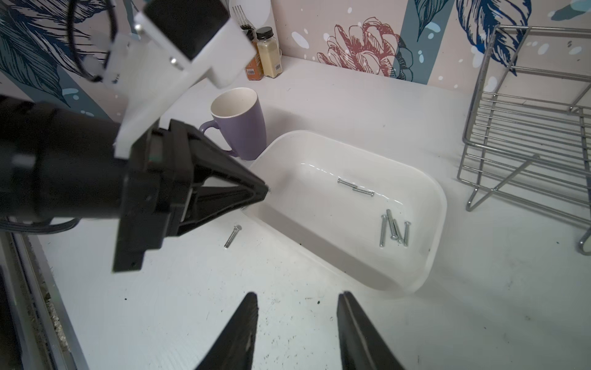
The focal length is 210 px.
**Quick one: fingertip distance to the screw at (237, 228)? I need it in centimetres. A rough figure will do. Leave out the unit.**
24

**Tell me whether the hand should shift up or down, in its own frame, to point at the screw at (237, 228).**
down

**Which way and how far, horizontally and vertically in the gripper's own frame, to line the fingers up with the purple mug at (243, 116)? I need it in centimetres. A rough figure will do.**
left: 8; up: 3

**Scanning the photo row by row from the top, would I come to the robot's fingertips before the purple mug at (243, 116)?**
no

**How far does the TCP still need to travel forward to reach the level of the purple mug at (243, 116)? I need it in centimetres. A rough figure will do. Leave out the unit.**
26

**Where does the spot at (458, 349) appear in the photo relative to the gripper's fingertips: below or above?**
below

